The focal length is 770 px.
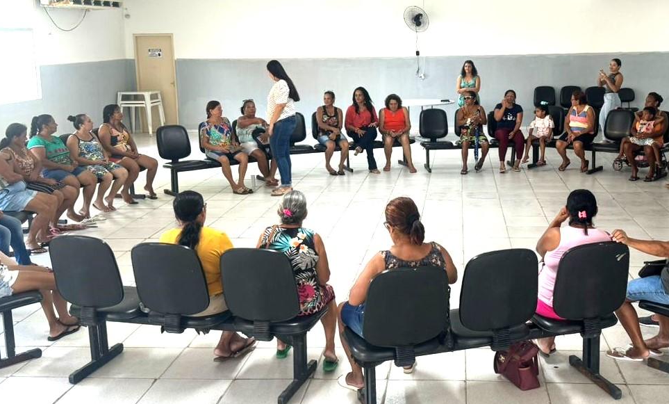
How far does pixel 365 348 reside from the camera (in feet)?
10.8

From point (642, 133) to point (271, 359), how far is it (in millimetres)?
6396

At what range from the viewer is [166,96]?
14.6m

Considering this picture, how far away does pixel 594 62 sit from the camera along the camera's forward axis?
13010 millimetres

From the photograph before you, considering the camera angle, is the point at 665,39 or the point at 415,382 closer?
the point at 415,382

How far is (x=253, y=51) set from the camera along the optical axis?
46.1 feet

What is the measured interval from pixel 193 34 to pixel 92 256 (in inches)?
432

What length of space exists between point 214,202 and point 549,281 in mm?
5338

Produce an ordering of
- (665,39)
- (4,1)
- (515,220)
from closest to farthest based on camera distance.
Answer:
(515,220), (4,1), (665,39)

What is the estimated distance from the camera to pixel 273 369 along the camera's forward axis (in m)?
4.01

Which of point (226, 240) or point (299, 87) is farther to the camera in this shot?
point (299, 87)

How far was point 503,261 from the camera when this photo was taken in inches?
129

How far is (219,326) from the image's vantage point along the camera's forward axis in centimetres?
369

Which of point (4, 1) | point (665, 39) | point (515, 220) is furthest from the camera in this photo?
point (665, 39)

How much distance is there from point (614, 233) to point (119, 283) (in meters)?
2.39

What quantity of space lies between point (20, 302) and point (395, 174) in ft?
20.3

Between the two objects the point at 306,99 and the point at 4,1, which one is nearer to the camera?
the point at 4,1

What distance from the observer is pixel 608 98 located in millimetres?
10753

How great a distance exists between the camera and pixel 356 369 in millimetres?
3732

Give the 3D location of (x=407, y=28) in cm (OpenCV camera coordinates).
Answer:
(130, -308, 1345)

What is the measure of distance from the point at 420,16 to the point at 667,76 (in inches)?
173

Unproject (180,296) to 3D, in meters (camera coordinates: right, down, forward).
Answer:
(-0.72, 0.44, 3.66)

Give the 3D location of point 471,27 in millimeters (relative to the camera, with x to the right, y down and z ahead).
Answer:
(2409, -3070, 13271)
